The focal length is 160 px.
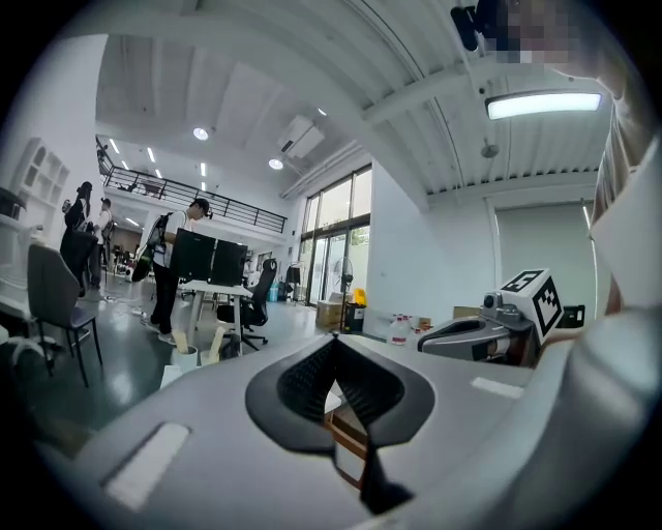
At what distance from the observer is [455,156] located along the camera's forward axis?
56.89 inches

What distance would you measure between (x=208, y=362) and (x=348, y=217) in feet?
14.261

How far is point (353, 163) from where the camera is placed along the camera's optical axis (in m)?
4.281

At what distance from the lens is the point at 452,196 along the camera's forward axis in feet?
7.061

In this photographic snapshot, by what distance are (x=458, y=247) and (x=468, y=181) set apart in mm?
1106

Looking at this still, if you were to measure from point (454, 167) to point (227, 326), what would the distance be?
3282 mm

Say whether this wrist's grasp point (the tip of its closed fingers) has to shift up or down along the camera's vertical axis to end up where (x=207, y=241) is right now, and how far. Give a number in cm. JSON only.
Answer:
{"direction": "up", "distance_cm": 24.4}

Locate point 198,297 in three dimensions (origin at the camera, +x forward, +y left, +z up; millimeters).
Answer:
(1006, 1090, -301)

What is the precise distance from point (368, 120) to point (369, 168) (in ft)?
11.243

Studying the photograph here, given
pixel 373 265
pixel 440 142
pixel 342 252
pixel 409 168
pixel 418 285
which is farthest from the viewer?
pixel 342 252

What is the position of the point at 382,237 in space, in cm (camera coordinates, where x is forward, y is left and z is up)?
(314.3, -102.5, 48.0)

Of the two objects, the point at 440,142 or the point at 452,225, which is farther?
the point at 452,225

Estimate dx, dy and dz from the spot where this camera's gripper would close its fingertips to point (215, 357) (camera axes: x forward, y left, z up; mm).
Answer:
(361, 475, -334)

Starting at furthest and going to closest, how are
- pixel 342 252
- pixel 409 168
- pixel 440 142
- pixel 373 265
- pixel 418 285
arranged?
1. pixel 342 252
2. pixel 373 265
3. pixel 418 285
4. pixel 409 168
5. pixel 440 142

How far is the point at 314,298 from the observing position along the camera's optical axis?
4851 millimetres

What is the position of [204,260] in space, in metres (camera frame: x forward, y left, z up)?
(1.301, 1.294, 0.001)

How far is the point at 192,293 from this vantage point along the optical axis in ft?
10.205

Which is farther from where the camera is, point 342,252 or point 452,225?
point 342,252

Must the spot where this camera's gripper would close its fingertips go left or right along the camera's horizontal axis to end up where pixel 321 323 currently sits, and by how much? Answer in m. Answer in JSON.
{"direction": "left", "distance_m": 0.264}

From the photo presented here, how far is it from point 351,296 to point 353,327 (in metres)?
0.764

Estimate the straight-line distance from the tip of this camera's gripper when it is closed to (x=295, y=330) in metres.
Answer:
2.925

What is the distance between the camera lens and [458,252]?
6.698 feet

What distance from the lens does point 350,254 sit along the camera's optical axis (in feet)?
13.572

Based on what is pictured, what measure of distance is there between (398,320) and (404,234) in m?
1.600

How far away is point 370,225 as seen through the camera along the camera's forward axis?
3413 mm

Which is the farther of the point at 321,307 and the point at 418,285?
the point at 321,307

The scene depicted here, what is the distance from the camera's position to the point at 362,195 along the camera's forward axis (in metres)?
4.189
